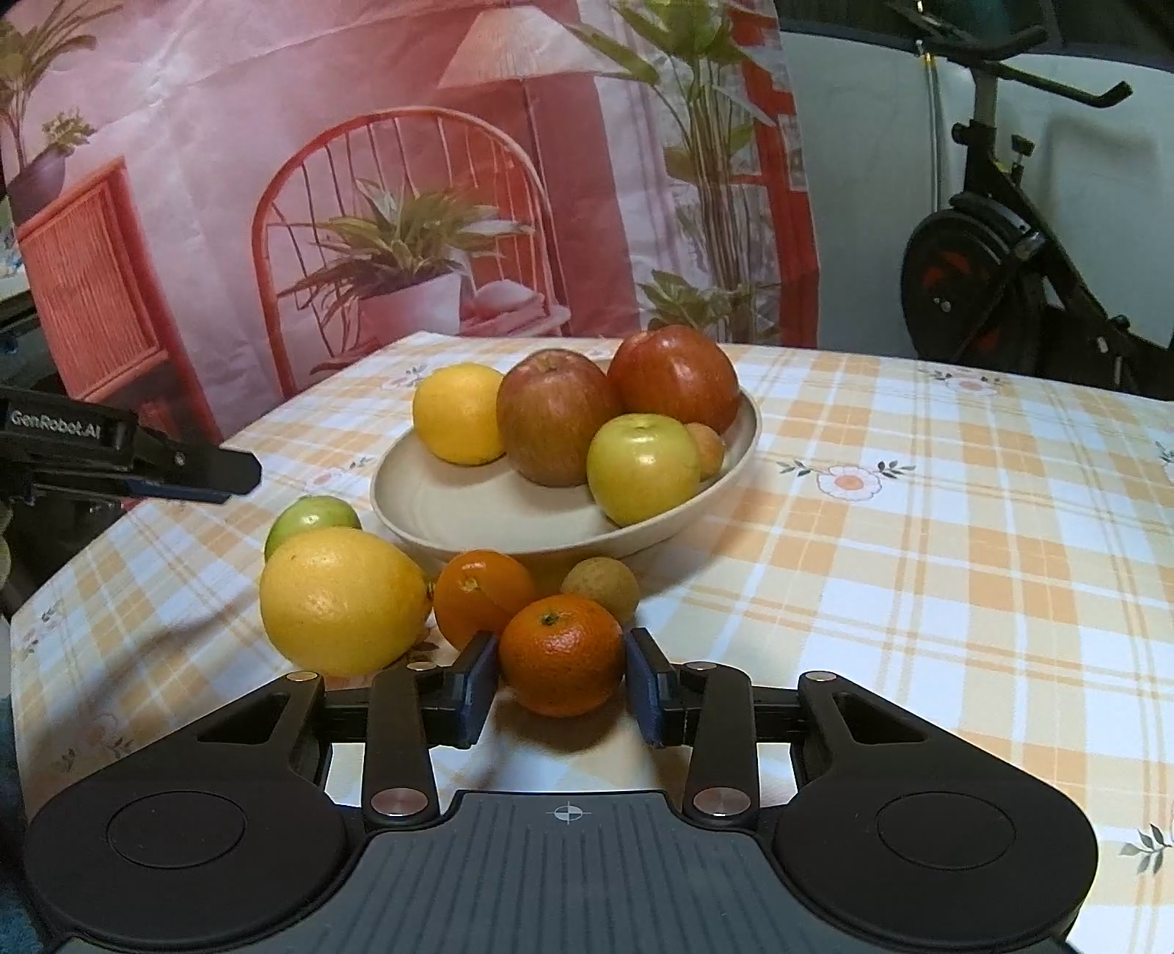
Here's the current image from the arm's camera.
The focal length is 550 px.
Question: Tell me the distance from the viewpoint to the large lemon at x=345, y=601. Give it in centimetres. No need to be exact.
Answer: 17 cm

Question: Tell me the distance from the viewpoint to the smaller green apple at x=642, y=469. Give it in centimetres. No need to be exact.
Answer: 20 cm

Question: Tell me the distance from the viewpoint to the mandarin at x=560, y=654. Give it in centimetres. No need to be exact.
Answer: 13 cm

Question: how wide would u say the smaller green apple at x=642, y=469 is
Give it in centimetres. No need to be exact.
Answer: 5 cm

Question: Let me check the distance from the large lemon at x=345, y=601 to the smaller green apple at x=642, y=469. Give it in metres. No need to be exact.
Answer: 0.12 m

